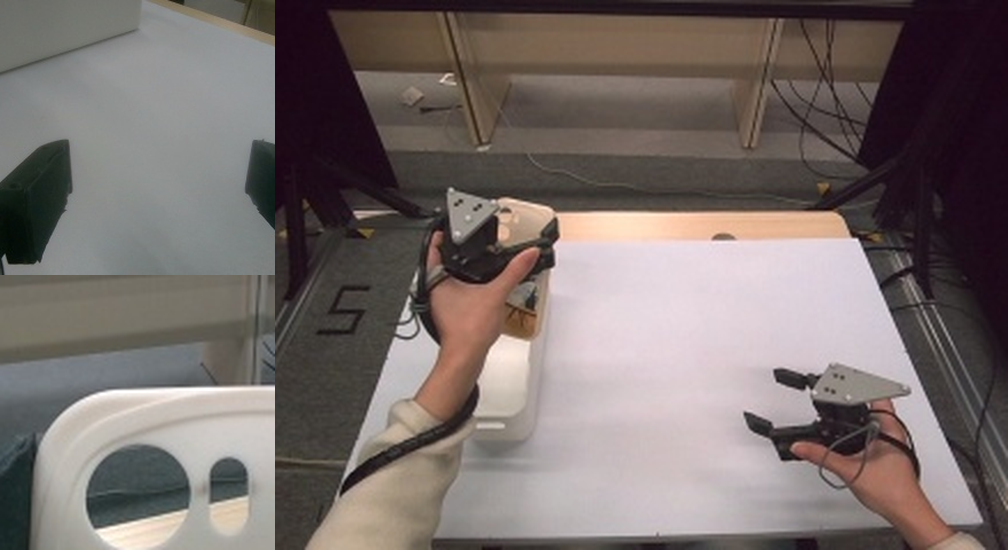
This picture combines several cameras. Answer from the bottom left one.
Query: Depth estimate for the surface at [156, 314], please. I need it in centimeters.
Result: 158.7
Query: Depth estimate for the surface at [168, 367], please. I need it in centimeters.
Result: 222.9
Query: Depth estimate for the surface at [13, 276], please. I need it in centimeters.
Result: 147.4
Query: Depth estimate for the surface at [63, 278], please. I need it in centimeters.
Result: 149.6
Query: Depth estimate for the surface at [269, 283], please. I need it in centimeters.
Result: 157.2
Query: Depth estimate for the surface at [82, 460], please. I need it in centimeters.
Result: 9.4
